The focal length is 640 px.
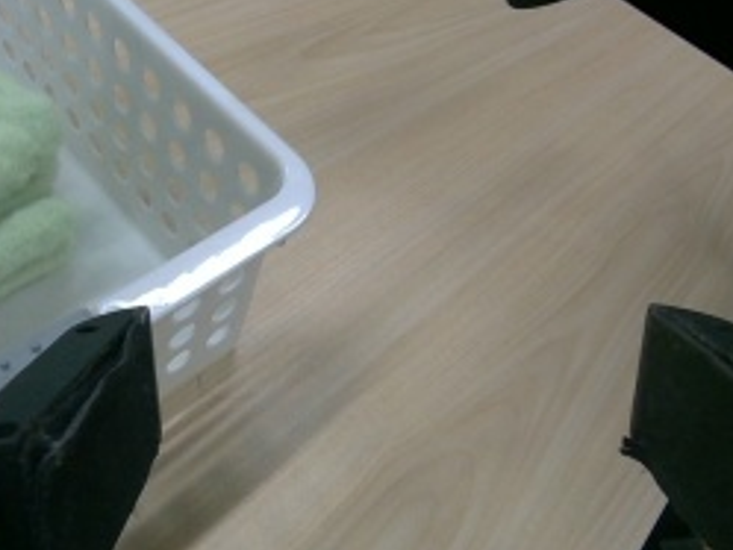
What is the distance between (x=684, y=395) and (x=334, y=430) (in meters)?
0.145

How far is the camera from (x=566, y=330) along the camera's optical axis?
0.881 ft

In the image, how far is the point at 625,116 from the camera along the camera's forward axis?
1.266 ft

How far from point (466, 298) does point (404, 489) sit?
3.49 inches

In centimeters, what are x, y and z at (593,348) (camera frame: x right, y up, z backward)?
(9.4, -3.1, -26.7)

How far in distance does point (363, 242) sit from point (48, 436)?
0.682 feet

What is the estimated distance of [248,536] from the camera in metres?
0.184

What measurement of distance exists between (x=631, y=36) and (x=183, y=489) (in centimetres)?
42.7

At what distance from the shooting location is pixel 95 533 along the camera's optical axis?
0.239 feet

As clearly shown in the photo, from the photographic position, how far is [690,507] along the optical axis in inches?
3.17

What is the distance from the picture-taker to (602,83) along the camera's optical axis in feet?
1.318

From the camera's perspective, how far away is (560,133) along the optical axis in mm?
357

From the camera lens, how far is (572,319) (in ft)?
0.900

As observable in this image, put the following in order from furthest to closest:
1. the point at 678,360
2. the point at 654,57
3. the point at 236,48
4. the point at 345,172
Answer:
1. the point at 654,57
2. the point at 236,48
3. the point at 345,172
4. the point at 678,360

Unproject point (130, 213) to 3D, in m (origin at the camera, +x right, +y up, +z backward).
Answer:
(-0.087, 0.023, -0.234)

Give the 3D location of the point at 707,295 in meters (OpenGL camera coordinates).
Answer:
(0.162, -0.010, -0.307)

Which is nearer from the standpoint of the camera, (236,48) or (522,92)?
(236,48)

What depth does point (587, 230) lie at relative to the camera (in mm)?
312

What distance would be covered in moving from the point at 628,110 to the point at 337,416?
0.282 meters

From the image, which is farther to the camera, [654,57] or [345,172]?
[654,57]

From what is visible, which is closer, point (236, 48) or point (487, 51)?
point (236, 48)

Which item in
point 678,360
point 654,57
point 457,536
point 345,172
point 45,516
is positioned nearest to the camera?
point 45,516

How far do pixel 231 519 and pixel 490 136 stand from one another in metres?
0.233
